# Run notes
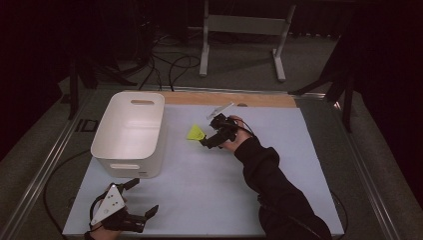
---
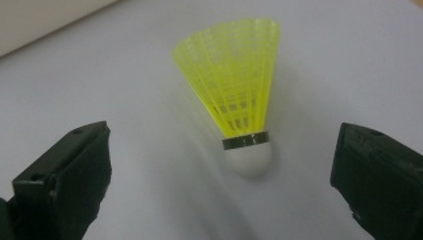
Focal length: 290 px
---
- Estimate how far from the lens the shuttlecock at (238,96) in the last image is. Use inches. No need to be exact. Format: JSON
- {"estimate_in": 6}
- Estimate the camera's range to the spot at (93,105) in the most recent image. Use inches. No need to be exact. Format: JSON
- {"estimate_in": 7}
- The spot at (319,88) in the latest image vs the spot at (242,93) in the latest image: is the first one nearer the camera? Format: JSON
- {"estimate": false}
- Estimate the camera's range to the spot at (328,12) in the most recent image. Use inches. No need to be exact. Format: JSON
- {"estimate_in": 9}
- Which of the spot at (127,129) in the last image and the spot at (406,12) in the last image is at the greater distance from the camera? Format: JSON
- {"estimate": "spot at (406,12) in the last image"}
